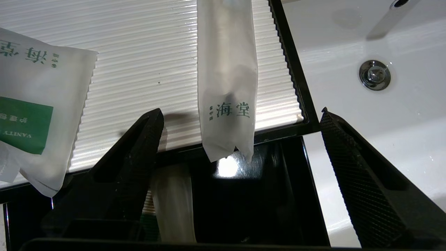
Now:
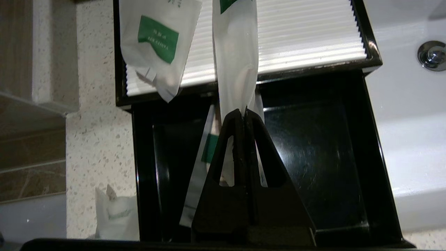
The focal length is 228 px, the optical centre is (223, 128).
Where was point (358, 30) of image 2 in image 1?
[292, 85]
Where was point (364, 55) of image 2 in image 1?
[300, 118]
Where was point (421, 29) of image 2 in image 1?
[360, 48]
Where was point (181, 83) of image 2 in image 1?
[69, 168]
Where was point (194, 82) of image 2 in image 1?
[89, 165]
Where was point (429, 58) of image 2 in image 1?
[369, 78]
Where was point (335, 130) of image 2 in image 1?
[278, 190]
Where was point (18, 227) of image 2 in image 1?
out of view
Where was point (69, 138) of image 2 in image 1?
out of view
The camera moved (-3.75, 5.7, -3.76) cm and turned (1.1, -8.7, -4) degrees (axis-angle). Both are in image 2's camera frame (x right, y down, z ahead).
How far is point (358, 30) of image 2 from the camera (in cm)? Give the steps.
Match in image 1: (292, 85)
Lens distortion: small
Corrected for the turn = (292, 85) rotated by (-1.1, 8.7, 4) degrees = (335, 93)
Shift in y = 93 - 30 = 63 px
Pixels from centre = 93 - 128 = -35 px
Depth = (focal length × move down - pixels from centre × move ahead) / shift = (228 × 5.7 - (-35) × (-3.76)) / 63 = (1299.6 - 131.6) / 63 = 1168 / 63 = 18.5 cm
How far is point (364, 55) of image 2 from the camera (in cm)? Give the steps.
Match in image 1: (300, 118)
Lens distortion: small
Corrected for the turn = (300, 118) rotated by (-1.1, 8.7, 4) degrees = (341, 129)
Shift in y = 129 - 55 = 74 px
Pixels from centre = 129 - 128 = 1 px
Depth = (focal length × move down - pixels from centre × move ahead) / shift = (228 × 5.7 - 1 × (-3.76)) / 74 = (1299.6 - (-3.76)) / 74 = 1303.36 / 74 = 17.6 cm
